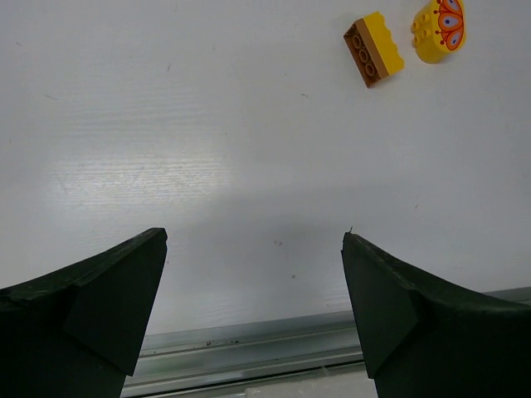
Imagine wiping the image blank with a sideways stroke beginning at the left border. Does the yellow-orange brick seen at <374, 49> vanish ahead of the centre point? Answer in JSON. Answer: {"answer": "no"}
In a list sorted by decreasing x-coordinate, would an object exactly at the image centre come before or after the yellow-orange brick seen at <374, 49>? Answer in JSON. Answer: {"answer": "after"}
